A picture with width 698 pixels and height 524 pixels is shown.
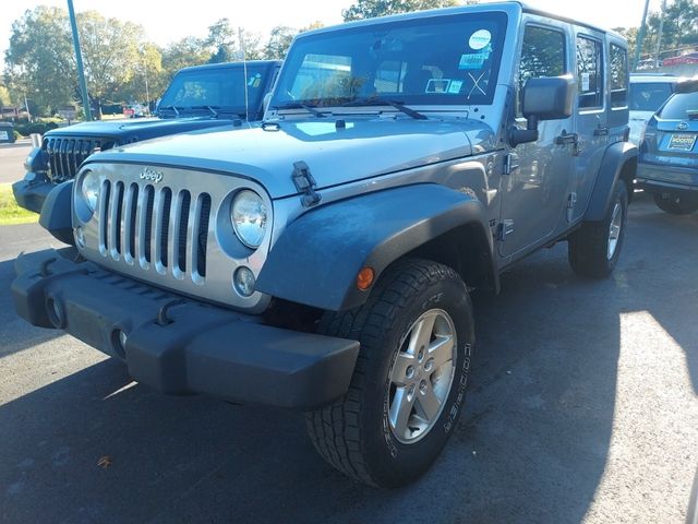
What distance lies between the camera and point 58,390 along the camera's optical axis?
3301 mm

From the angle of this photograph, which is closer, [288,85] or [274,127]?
[274,127]

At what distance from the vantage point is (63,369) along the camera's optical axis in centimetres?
355

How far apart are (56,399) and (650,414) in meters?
3.24

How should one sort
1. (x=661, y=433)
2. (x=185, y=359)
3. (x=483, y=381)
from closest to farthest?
(x=185, y=359) < (x=661, y=433) < (x=483, y=381)

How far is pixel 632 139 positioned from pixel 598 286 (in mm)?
4753

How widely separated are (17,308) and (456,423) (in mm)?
2102

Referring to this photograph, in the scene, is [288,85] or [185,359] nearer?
[185,359]

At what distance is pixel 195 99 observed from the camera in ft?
23.5

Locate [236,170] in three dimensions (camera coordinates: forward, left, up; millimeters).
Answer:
(2111, 419, 338)

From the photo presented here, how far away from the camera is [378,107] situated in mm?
3320

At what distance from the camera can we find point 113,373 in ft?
11.4

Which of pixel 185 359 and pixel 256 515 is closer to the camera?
pixel 185 359

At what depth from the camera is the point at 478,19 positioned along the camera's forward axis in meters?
3.25

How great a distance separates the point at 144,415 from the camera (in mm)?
3043

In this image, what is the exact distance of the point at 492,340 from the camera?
3.95 m

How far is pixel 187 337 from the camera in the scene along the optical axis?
192cm

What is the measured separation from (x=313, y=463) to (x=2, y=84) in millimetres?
83915

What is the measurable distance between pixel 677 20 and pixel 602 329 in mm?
68845

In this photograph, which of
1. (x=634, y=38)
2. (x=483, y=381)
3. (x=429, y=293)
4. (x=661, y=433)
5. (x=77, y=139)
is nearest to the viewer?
(x=429, y=293)

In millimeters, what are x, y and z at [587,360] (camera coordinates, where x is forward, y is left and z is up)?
(3611, -1511, -626)

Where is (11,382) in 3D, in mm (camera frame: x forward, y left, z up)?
(3385, 2006, -716)

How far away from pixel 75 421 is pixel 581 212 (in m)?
3.83
